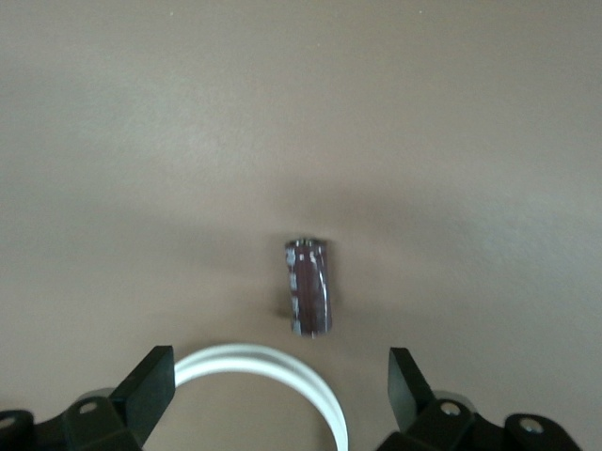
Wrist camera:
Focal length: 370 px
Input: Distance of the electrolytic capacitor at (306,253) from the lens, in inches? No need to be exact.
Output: 10 inches
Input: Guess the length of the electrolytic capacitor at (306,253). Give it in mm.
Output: 68 millimetres
